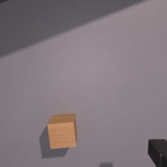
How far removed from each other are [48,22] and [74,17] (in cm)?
2.2

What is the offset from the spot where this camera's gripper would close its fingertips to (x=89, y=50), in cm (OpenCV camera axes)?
(1.6, -7.1, 3.3)

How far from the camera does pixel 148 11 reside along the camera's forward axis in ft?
0.438

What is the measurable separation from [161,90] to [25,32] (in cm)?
13.0

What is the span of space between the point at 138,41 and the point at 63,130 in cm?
9.8

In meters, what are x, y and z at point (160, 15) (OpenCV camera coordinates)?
(0.065, -0.058, 0.134)

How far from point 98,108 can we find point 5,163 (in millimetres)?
105

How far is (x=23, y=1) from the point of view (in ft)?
0.435

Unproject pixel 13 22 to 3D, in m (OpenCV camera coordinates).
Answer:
(-0.060, -0.052, 0.135)

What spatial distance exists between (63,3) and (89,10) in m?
0.022

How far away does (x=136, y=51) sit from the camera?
0.138m

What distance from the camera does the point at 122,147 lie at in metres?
0.152

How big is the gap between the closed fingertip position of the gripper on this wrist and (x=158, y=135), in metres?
0.094

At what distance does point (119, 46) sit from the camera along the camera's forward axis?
13.8 centimetres

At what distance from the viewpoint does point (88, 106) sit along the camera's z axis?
14.6 centimetres

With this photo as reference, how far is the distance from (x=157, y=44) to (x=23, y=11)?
0.387ft

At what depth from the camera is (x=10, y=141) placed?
0.152 m

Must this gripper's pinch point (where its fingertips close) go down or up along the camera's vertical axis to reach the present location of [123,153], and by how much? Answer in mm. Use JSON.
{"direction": "down", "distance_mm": 26}

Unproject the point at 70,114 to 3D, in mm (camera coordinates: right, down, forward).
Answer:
(-11, 28, 144)

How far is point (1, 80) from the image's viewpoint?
0.469 ft

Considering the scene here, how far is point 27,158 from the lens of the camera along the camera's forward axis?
15.5 centimetres
